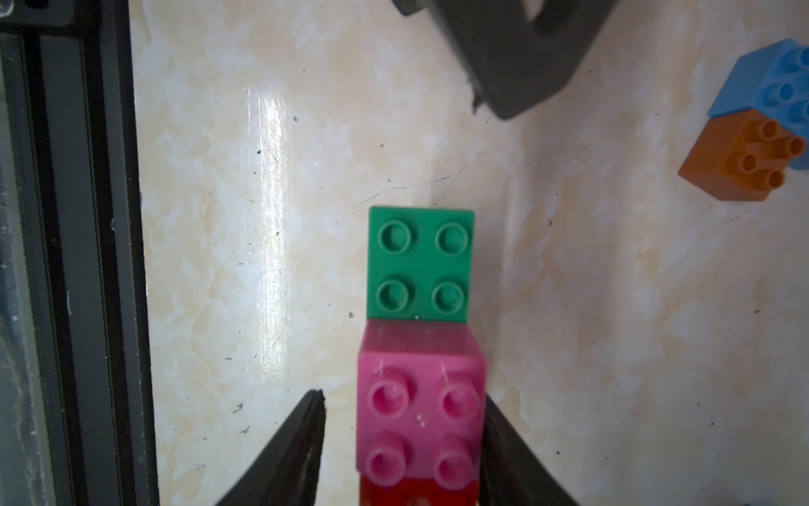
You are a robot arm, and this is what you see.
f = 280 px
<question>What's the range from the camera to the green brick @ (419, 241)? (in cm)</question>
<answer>8.2cm</answer>
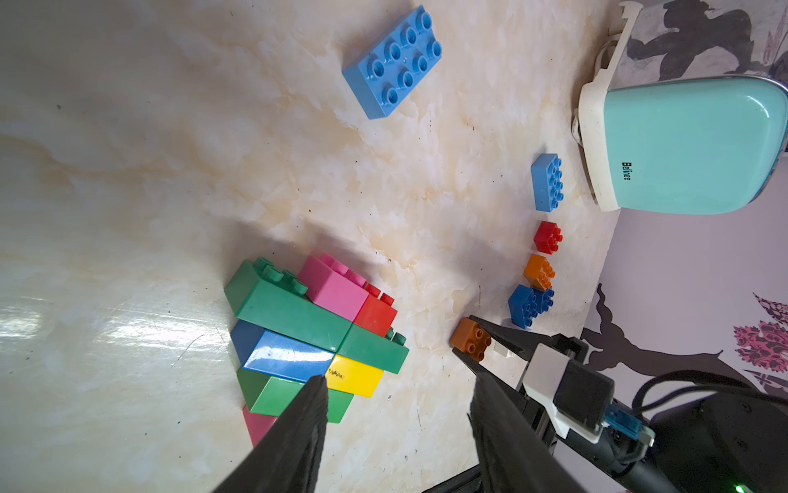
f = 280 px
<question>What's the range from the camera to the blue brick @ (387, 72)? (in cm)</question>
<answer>16.1cm</answer>
